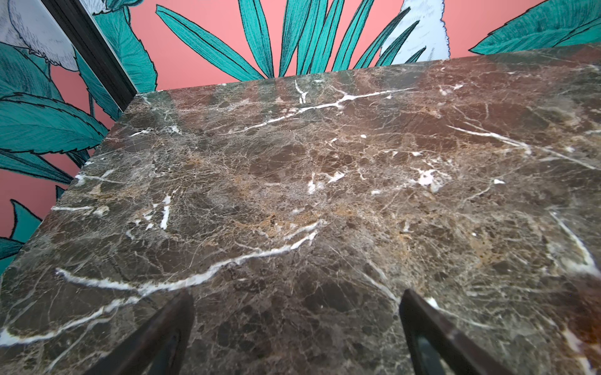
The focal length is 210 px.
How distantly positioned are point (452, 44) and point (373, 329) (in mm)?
482

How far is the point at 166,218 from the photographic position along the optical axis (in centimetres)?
20.9

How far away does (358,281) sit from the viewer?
0.161m

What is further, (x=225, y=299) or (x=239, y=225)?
(x=239, y=225)

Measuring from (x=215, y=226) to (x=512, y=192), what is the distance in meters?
0.282

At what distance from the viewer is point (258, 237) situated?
189 mm

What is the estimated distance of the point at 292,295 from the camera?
158 millimetres

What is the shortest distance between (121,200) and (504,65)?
57.3 centimetres

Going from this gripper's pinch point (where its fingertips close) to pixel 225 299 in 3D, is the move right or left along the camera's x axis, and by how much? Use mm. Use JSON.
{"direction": "left", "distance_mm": 52}

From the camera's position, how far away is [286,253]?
178 millimetres

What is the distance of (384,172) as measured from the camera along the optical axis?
22.4cm

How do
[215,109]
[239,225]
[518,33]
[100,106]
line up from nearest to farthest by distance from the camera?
1. [239,225]
2. [215,109]
3. [100,106]
4. [518,33]

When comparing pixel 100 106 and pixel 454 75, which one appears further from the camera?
pixel 100 106

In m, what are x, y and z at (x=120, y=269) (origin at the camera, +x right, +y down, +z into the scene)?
(-0.150, 0.071, 0.181)

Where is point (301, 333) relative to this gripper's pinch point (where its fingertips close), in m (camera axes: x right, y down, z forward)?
(0.006, 0.046, 0.049)

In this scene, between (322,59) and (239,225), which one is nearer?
(239,225)

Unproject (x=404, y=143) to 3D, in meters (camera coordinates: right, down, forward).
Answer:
(0.131, -0.041, 0.249)

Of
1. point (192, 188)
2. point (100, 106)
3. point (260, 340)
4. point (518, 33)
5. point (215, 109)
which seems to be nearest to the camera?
point (260, 340)

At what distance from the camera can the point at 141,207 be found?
0.219 m

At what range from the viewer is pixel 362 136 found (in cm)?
26.2

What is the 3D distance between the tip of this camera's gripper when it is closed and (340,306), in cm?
7.5

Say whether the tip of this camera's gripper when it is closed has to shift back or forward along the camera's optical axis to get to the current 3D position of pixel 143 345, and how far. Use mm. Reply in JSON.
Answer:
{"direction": "back", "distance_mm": 28}

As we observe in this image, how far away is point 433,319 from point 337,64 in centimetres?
41.2

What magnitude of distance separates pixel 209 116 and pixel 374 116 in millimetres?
236

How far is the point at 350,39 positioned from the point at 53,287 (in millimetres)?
480

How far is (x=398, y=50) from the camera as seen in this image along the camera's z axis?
0.391m

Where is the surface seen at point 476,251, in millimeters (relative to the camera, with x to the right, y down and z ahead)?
(145, 52, 167)
